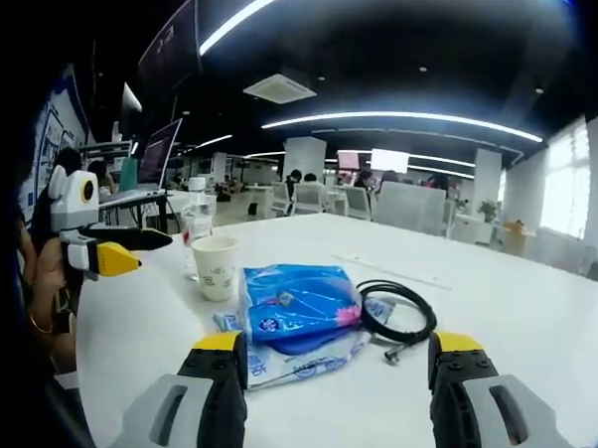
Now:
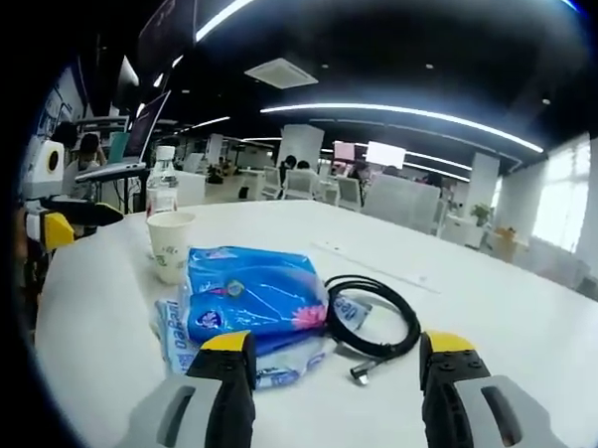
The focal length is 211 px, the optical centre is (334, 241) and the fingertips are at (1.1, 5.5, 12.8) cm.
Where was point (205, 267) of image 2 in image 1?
[260, 283]
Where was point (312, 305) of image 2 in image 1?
[348, 306]
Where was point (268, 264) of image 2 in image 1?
[309, 276]
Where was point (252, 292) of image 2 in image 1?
[300, 300]
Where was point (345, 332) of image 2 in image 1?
[376, 325]
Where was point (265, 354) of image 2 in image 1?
[316, 347]
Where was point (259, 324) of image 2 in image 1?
[309, 325]
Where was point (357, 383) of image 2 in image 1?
[390, 364]
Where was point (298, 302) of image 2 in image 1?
[337, 304]
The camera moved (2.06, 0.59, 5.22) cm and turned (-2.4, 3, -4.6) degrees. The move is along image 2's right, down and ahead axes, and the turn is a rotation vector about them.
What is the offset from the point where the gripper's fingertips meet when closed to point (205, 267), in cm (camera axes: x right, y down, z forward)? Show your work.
Match in image 1: (260, 283)
Lens distortion: too large to triangulate
Depth ≈ 16.3 cm
Right of the camera ≈ -11.7 cm
Down from the camera ≈ 2.3 cm
Offset = (right, down, depth) - fingertips = (-11.7, 2.3, 16.3) - (1.1, 5.5, 12.8) = (-12.8, -3.2, 3.5) cm
Between the fingers? no
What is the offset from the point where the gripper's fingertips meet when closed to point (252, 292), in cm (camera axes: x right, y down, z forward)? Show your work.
Match in image 1: (300, 300)
Lens distortion: too large to triangulate
Depth ≈ 18.1 cm
Right of the camera ≈ -7.6 cm
Down from the camera ≈ 4.7 cm
Offset = (right, down, depth) - fingertips = (-7.6, 4.7, 18.1) - (1.1, 5.5, 12.8) = (-8.7, -0.8, 5.3) cm
Between the fingers? no
